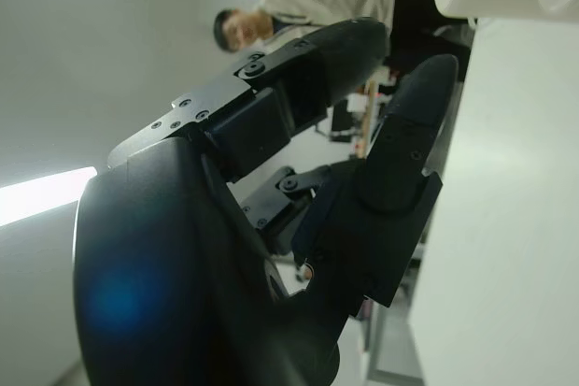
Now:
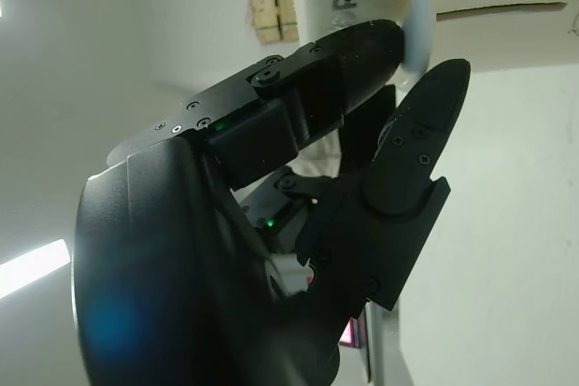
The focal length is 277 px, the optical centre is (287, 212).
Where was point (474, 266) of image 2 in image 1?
[524, 245]
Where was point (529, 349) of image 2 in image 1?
[569, 322]
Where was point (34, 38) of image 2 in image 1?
out of view
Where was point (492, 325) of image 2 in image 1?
[531, 302]
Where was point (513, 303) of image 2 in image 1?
[562, 279]
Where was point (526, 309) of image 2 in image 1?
[576, 284]
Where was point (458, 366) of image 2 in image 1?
[479, 343]
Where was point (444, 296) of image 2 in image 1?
[478, 276]
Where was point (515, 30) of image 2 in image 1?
out of view
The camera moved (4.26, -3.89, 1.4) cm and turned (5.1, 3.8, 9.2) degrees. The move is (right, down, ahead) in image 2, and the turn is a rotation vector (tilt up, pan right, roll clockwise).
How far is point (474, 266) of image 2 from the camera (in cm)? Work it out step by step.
Match in image 1: (524, 245)
Lens distortion: small
Without the rotation = (524, 245) rotated by (-5.1, -3.8, -9.2) degrees = (500, 232)
Disparity in y = 232 - 266 = -34 px
Pixels from centre = 232 - 212 = 20 px
Depth = (focal length × move down - pixels from centre × move ahead) / disparity = (277 × (-3.89) - 20 × 1.4) / (-34) = (-1077.53 - 28) / (-34) = -1105.53 / (-34) = 32.5 cm
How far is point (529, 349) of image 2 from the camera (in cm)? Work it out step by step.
Match in image 1: (569, 322)
Lens distortion: too large to triangulate
Depth by eye ≈ 24.0 cm
